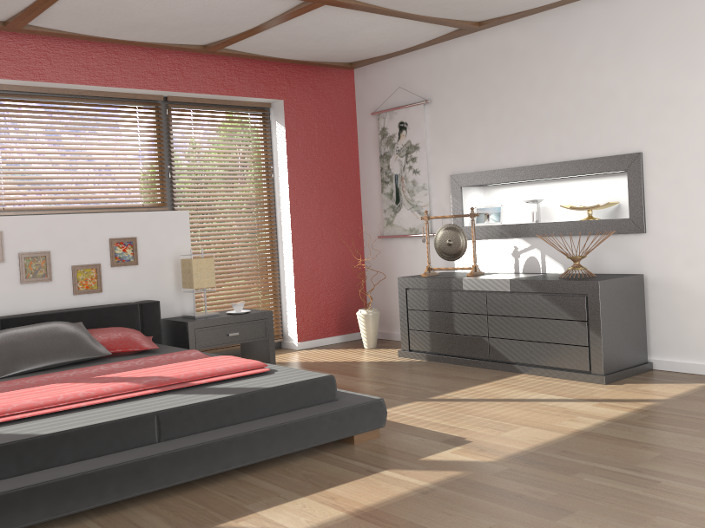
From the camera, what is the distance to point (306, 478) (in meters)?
3.12

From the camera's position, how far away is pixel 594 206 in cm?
523

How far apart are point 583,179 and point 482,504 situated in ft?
10.9

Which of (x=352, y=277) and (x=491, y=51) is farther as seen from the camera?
(x=352, y=277)

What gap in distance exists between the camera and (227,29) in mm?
4980

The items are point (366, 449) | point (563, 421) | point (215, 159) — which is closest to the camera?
point (366, 449)

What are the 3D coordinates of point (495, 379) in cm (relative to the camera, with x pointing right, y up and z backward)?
(89, -72, -487)

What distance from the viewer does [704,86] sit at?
456 centimetres

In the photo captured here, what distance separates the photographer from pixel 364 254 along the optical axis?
22.8ft

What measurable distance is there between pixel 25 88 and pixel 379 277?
3.26 metres

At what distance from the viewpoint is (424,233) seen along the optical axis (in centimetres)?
634

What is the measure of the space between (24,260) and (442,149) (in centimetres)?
322

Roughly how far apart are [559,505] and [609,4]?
351cm

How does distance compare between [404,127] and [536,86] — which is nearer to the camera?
[536,86]

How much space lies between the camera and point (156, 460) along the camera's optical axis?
2.90m

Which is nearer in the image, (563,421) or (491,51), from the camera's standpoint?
(563,421)

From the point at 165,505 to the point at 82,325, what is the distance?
82.5 inches

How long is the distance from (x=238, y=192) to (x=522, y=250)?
91.9 inches

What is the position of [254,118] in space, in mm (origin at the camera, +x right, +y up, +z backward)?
(-821, 1226, -6423)

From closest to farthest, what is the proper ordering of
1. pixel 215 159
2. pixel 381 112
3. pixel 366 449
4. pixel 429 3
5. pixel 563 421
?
pixel 366 449
pixel 563 421
pixel 429 3
pixel 215 159
pixel 381 112

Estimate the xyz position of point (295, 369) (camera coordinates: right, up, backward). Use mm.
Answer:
(-283, -526, -3835)

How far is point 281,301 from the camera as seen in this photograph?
21.7 feet

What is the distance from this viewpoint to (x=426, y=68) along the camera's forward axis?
6213 millimetres
